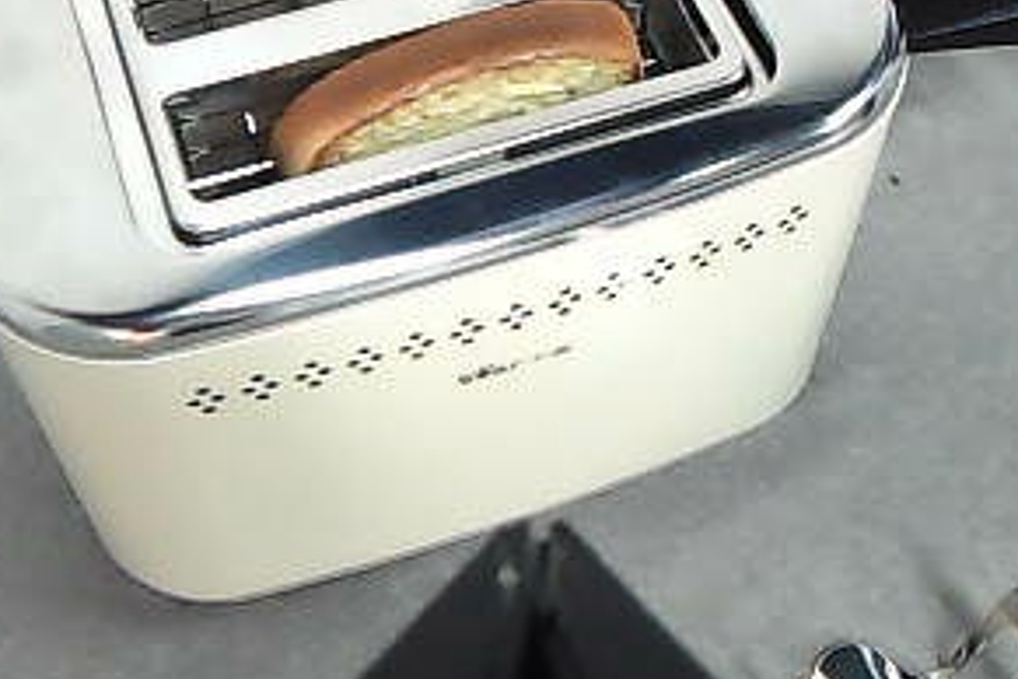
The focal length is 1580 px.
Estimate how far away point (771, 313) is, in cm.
45.5
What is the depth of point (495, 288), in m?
0.383
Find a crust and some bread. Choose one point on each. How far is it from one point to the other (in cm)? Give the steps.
Crust: pixel (557, 26), depth: about 40.5 cm
Bread: pixel (481, 68), depth: about 39.3 cm
Gap in the image plane: about 2.3 cm
Depth gap = 40.5 - 39.3 = 1.2 cm
Total distance = sqrt(gap in the image plane^2 + depth gap^2) = sqrt(2.3^2 + 1.2^2) = 2.6 cm
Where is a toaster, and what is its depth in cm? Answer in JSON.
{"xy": [348, 365], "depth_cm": 38.9}
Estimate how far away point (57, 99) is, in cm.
38.9
